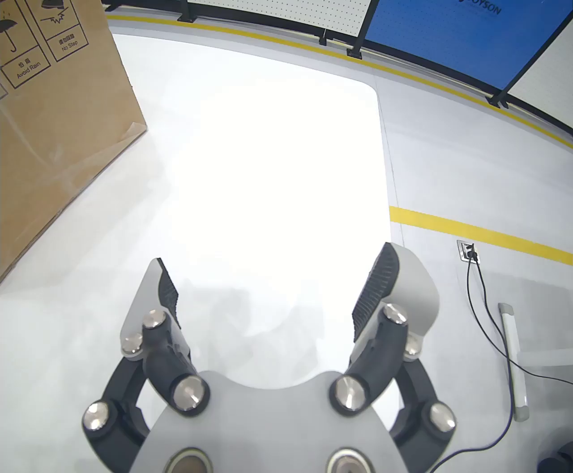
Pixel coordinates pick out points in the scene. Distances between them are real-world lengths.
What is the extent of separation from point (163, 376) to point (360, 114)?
1.283 feet

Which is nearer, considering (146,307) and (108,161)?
(146,307)

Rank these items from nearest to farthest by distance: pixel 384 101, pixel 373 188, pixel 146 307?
pixel 146 307 → pixel 373 188 → pixel 384 101

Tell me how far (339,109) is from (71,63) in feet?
1.045

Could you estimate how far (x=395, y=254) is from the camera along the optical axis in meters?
0.090

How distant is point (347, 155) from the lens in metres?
0.285

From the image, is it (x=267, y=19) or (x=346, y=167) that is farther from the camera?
(x=267, y=19)

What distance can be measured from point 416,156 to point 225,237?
1.592 metres

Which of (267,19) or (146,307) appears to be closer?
(146,307)

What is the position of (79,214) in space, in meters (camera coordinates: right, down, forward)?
(-0.202, -0.022, 0.201)

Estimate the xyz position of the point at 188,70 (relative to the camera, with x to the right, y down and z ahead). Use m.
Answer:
(-0.151, -0.265, 0.321)

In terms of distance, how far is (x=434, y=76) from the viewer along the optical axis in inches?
73.38

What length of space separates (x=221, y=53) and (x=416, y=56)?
2.302 meters

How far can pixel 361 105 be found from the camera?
1.127 feet

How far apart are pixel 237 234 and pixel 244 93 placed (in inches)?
9.30

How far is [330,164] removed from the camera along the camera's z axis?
0.898ft

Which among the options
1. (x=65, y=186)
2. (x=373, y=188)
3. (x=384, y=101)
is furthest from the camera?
(x=384, y=101)

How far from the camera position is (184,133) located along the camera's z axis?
0.860 ft

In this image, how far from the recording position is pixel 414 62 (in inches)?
70.73

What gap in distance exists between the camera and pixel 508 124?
177.9 centimetres

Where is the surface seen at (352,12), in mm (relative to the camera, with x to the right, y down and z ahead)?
(563, -1819, 1560)

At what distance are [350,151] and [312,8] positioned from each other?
2.176m

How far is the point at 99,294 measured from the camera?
0.575 ft
